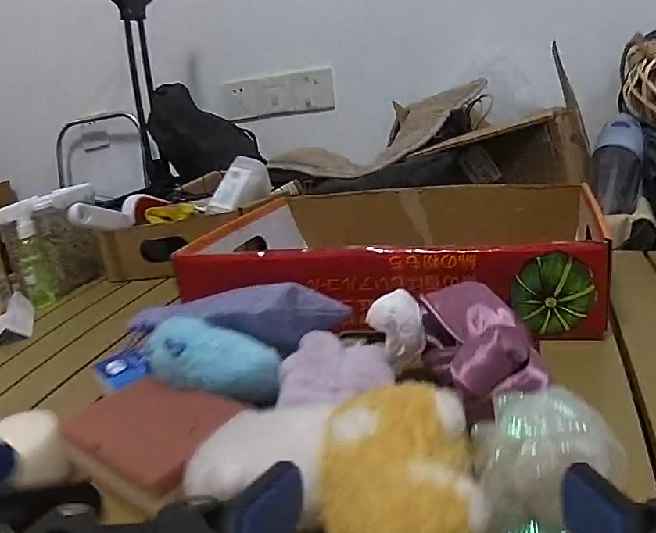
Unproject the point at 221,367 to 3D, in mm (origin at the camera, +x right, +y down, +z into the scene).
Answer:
(-57, 52, 303)

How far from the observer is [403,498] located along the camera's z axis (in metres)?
0.176

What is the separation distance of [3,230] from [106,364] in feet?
1.344

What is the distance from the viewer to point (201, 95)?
4.187 ft

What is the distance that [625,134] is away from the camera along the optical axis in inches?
27.44

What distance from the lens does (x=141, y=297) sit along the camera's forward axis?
0.630 metres

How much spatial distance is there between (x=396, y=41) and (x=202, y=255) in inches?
32.80

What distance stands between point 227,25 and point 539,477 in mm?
1232

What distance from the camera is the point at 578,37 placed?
994 mm

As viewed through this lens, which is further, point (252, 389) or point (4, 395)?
point (4, 395)

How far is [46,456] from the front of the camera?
0.927 feet

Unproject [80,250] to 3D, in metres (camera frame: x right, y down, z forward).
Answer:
(-0.332, -0.028, 0.729)

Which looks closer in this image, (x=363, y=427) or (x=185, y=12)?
(x=363, y=427)

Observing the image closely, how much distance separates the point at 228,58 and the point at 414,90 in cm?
42.3

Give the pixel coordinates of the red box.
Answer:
[394,277]

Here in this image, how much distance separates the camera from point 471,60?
3.531 ft

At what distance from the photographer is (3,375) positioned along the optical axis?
1.545 feet

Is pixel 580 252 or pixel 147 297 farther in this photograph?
pixel 147 297
